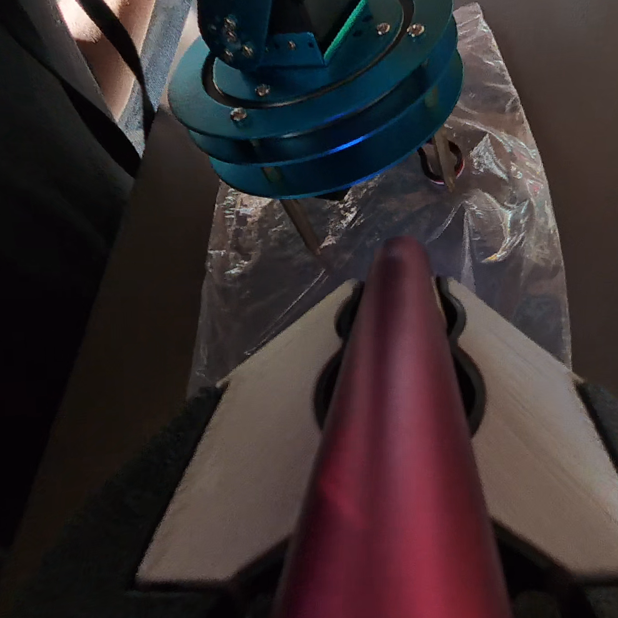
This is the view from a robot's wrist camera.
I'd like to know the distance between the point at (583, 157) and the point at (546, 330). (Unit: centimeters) I get 9.6 cm.
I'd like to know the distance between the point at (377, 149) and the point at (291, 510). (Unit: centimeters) I get 15.1 cm.
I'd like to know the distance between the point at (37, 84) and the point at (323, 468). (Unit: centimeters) I get 32.1 cm.
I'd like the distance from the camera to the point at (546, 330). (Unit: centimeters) It's about 17.5 cm away.
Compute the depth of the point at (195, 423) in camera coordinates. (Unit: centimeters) The camera is 9.0 cm from the point at (195, 423).
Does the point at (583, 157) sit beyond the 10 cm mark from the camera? Yes.
